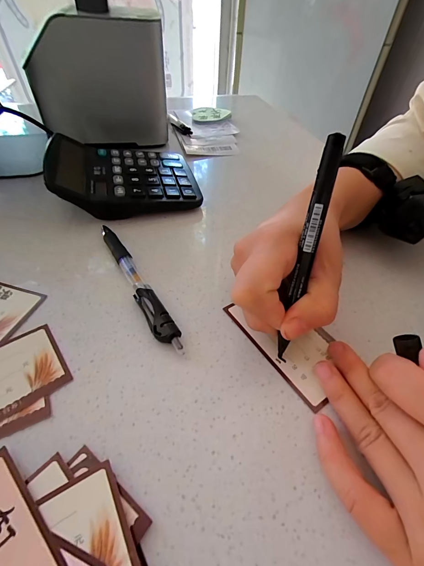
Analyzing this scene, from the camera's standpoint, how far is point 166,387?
16.8 centimetres

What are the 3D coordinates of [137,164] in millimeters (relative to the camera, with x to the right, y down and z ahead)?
(-82, -129, 306)

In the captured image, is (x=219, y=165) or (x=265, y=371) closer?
(x=265, y=371)

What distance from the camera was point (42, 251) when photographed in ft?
0.796

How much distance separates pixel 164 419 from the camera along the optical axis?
0.510 ft

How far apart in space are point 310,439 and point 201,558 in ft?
0.240

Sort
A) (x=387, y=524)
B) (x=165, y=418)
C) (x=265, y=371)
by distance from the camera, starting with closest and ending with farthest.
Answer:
(x=387, y=524) → (x=165, y=418) → (x=265, y=371)

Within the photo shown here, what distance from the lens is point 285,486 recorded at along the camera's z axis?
5.38 inches

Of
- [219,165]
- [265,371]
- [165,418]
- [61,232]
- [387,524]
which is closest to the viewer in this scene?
[387,524]

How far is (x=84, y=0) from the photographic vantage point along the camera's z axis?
292mm

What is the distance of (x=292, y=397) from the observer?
0.165 meters

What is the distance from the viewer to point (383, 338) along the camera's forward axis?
0.194 meters

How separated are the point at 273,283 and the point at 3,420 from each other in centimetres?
16.0

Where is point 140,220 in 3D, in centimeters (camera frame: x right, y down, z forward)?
(-7.1, -6.2, 27.7)

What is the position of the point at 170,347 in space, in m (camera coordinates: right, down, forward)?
(-0.027, 0.042, 0.184)

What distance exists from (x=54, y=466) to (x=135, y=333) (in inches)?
3.18

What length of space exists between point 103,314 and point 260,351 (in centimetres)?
11.3

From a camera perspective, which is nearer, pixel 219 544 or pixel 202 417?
pixel 219 544

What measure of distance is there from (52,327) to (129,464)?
0.104 meters

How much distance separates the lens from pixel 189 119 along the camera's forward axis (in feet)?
1.553

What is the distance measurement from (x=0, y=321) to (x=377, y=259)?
30.3cm

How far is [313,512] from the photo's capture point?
13.0 centimetres
